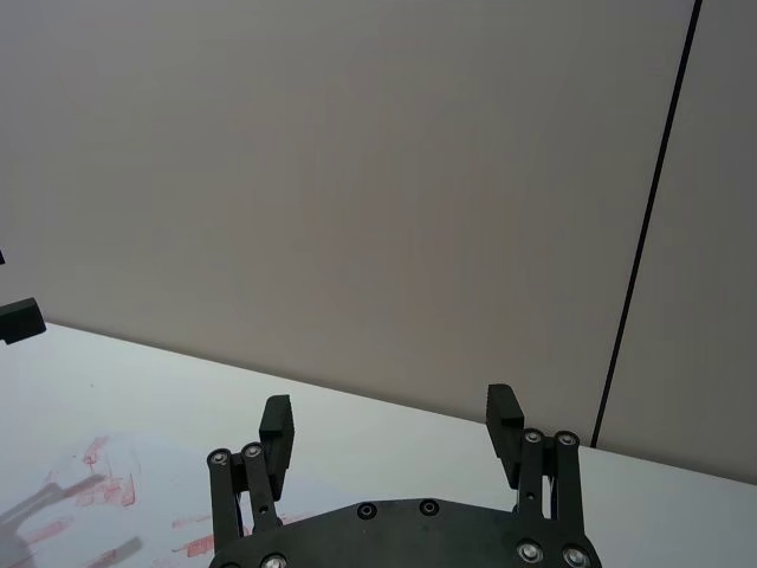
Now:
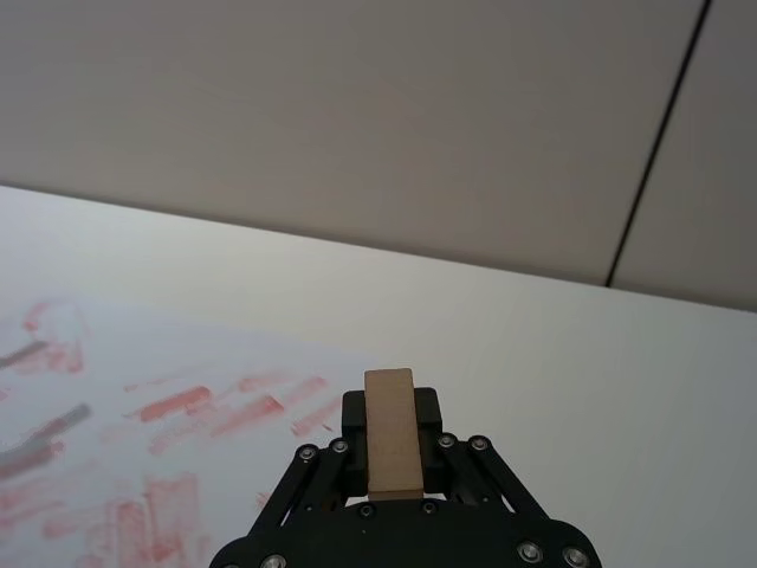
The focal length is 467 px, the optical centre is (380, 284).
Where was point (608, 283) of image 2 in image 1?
[593, 444]
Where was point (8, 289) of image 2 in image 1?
[72, 424]
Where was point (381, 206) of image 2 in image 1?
[397, 365]
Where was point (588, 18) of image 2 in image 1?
[561, 238]
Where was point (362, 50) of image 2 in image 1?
[390, 245]
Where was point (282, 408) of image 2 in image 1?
hidden
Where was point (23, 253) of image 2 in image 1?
[84, 391]
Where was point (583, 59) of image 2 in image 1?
[560, 266]
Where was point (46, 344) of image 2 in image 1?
[103, 478]
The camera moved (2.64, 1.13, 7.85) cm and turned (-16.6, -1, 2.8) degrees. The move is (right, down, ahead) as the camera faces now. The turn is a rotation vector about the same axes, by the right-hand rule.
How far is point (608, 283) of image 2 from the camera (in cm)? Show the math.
Match in image 1: (593, 444)
Lens distortion: small
With the camera's turn undone = (593, 444) rotated by (16.6, 1, -2.8) degrees = (596, 293)
Parallax in x = 596 - 608 = -12 px
Pixels from centre = 596 - 380 = 216 px
Depth = (focal length * move right - pixels from centre * move ahead) / parallax = (467 * 2.64 - 216 * 7.85) / (-12) = (1232.88 - 1695.6) / (-12) = -462.72 / (-12) = 38.6 cm
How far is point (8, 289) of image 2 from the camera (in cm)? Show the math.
Match in image 1: (72, 424)
Lens distortion: small
With the camera's turn undone = (72, 424) rotated by (16.6, 1, -2.8) degrees = (101, 298)
Parallax in x = 101 - 8 = 93 px
Pixels from centre = 101 - 380 = -279 px
Depth = (focal length * move right - pixels from centre * move ahead) / parallax = (467 * 2.64 - (-279) * 7.85) / 93 = (1232.88 - (-2190.15)) / 93 = 3423.03 / 93 = 36.8 cm
